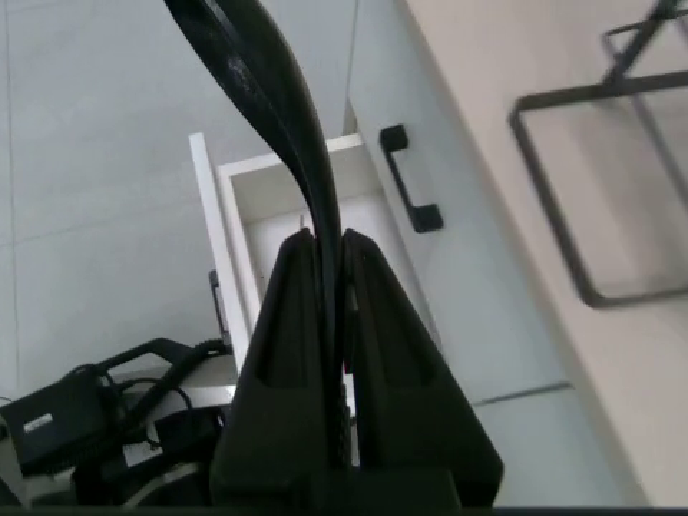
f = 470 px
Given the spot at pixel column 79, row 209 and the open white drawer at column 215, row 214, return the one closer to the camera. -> the open white drawer at column 215, row 214
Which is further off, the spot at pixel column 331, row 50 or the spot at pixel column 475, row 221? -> the spot at pixel column 331, row 50
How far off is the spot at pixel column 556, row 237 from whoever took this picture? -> approximately 21.9 cm
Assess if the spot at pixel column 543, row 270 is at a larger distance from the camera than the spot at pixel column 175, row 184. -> no
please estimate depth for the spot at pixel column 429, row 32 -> approximately 25.9 cm
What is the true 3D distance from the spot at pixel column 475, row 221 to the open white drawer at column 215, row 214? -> approximately 29.2 cm
